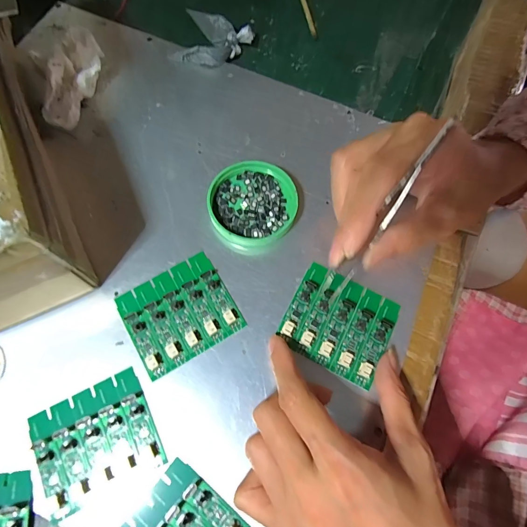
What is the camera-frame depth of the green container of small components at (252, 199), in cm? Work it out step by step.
Edge pixels: (206, 204), (299, 204)
Real size parallel to the image plane ≈ 6.8 cm
Apparent size = 299 - 206 = 93 px
Focal length ≈ 340 px
Distance = focal length * real size / apparent size = 340 * 6.8 / 93 = 24.9 cm
